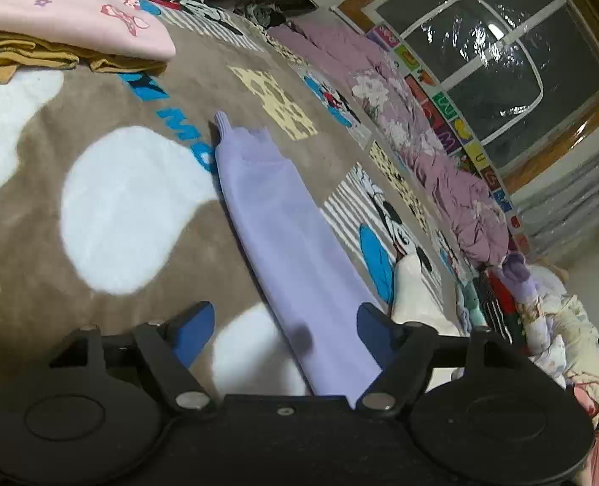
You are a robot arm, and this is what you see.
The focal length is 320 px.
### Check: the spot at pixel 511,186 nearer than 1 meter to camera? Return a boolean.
False

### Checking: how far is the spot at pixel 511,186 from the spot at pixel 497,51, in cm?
About 83.1 centimeters

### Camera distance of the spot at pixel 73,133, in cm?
About 12.8 centimeters

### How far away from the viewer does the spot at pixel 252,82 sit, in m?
About 0.385 meters

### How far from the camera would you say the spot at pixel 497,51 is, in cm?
About 128.6 centimeters

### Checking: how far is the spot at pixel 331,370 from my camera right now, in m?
About 0.187 meters

